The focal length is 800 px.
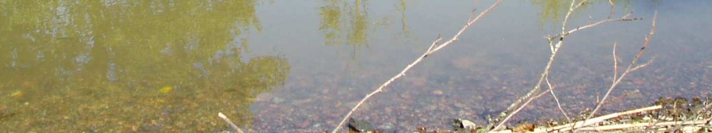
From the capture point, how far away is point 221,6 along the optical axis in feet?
21.8

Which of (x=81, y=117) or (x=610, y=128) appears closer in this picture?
(x=610, y=128)

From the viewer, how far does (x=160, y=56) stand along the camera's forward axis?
540 cm

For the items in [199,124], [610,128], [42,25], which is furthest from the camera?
[42,25]

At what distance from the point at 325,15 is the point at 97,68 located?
2.01 meters

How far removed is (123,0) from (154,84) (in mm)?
2159

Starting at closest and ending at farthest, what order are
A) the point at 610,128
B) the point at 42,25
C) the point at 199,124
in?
1. the point at 610,128
2. the point at 199,124
3. the point at 42,25

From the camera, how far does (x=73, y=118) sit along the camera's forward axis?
4.34 m

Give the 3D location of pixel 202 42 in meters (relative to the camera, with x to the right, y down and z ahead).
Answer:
(-1.10, -0.17, 5.72)

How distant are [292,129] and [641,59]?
255cm

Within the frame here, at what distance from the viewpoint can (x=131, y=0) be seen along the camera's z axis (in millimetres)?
6797

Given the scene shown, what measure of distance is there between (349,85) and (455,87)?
0.65 metres

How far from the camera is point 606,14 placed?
21.2 ft

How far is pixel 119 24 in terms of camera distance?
6099mm

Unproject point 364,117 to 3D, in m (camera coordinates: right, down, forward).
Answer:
(0.04, 0.28, 4.43)

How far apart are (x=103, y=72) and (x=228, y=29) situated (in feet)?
3.93

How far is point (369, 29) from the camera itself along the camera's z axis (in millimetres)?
6131

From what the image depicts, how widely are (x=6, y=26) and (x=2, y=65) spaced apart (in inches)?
36.2

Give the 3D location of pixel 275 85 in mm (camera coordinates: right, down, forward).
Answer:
(-492, 117, 4896)

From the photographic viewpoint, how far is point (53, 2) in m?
6.72

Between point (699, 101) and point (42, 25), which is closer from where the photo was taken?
point (699, 101)

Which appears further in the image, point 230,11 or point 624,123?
point 230,11

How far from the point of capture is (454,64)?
17.4 feet
